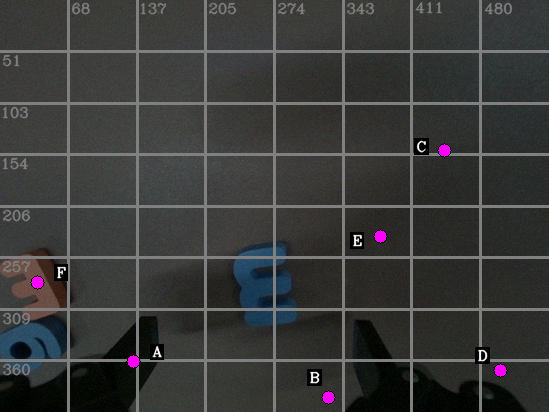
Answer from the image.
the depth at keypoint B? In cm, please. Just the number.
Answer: 16.4
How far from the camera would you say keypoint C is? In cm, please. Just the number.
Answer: 13.7
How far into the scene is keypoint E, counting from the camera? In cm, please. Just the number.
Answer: 14.6
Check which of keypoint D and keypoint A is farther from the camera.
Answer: keypoint D
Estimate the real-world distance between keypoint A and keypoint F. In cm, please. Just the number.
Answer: 7.0
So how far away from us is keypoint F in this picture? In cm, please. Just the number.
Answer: 15.6
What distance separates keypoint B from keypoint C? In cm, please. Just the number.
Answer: 12.9
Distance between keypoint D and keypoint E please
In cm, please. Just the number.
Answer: 8.7
